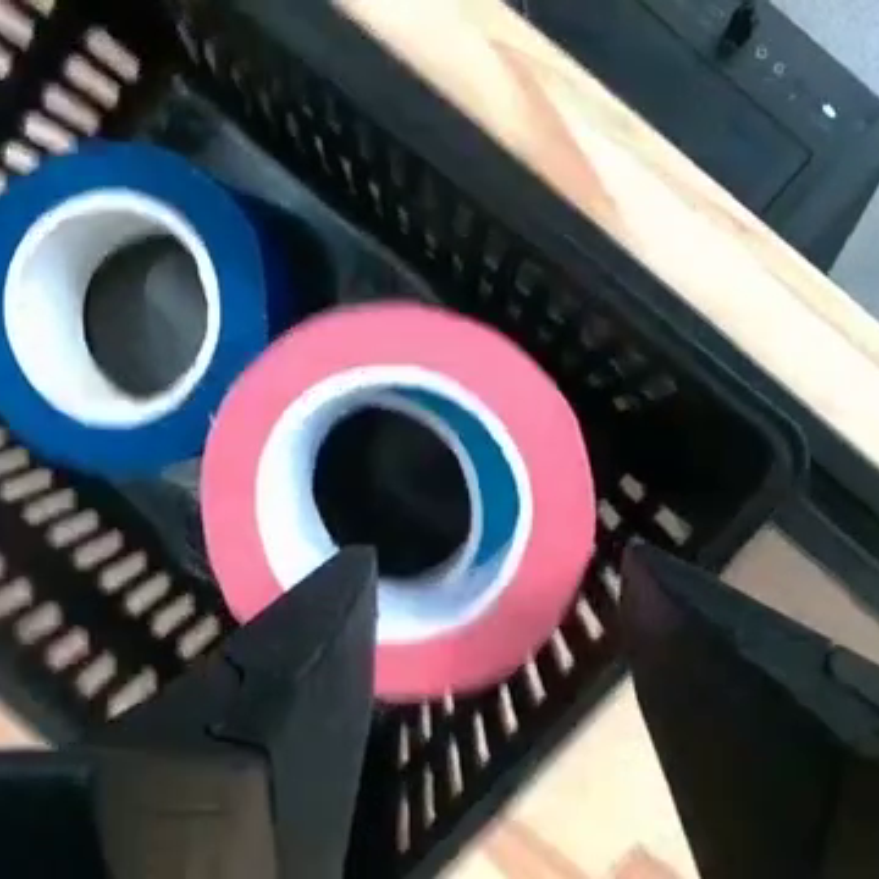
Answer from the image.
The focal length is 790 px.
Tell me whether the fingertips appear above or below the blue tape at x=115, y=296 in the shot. Below
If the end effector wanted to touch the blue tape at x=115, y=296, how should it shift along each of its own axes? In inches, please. Left: 3.2 in, up: 1.0 in, forward: 3.1 in
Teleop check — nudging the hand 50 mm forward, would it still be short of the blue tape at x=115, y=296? Yes
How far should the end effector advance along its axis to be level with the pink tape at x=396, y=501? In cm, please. 5.5 cm
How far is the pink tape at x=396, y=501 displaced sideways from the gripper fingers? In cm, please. Left: 1.8 cm
